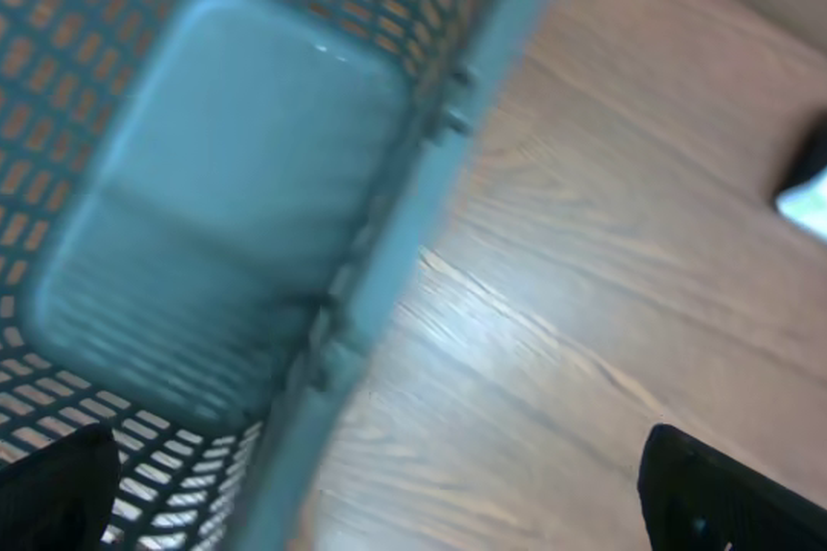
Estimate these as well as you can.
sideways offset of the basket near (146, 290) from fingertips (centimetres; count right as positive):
-19.5
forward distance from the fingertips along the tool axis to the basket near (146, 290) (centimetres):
30.8
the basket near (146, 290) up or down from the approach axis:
down
